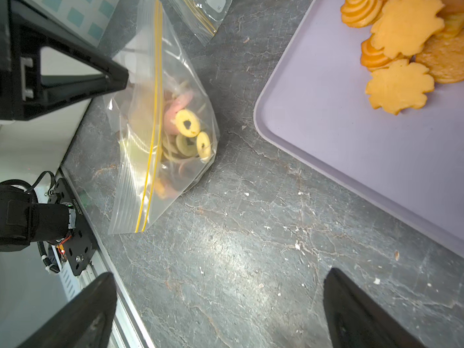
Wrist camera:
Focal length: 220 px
To get to the lilac tray seen at (443, 163), must the ziploc bag seen at (180, 113) move right or left in the picture?
[A] right [B] left
A
Which vertical direction in the image takes the gripper away from the ziploc bag seen at (180, 113), down or up?
[A] up [B] down
B
